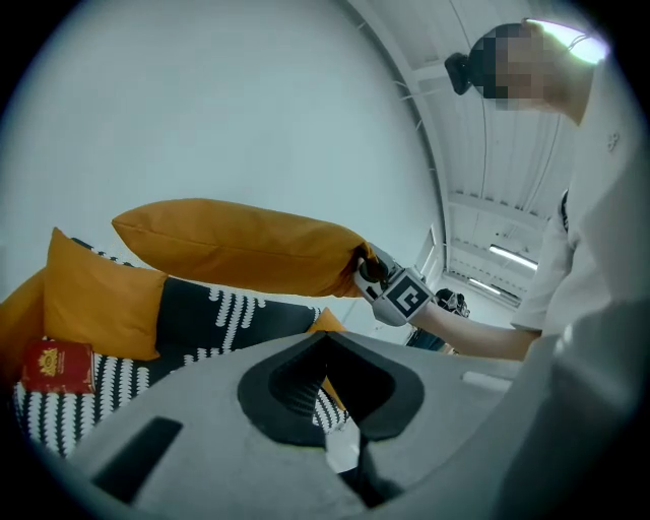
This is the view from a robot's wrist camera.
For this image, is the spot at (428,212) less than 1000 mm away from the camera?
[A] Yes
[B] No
B
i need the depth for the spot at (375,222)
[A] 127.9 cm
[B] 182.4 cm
A
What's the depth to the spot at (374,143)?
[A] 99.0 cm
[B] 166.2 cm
A
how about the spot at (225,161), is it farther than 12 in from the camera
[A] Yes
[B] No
A
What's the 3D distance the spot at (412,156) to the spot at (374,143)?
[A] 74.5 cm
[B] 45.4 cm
A
